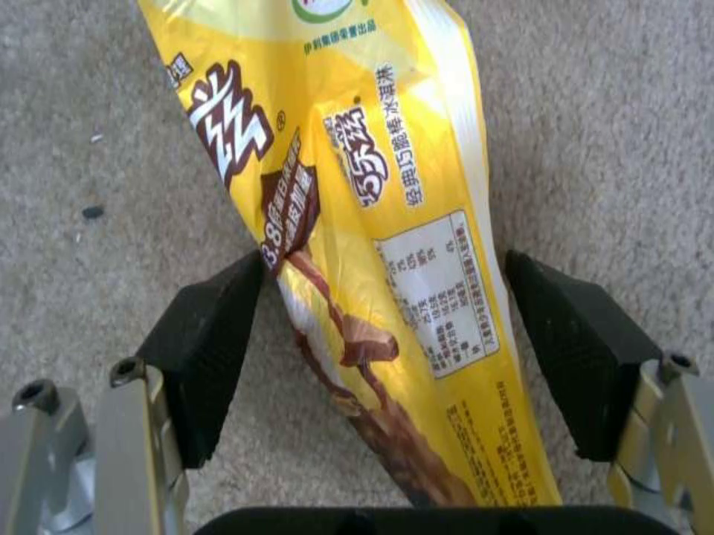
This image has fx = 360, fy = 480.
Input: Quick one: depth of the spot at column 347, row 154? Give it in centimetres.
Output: ~10.1 centimetres
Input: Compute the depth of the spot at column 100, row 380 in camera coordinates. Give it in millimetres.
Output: ~120 millimetres
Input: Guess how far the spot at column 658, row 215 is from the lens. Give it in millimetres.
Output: ~125 millimetres
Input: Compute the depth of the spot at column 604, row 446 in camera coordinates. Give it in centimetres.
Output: ~9.0 centimetres
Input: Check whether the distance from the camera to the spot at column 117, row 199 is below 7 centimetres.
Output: nope
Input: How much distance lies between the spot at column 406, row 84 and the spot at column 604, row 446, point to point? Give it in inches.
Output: ~3.5 inches
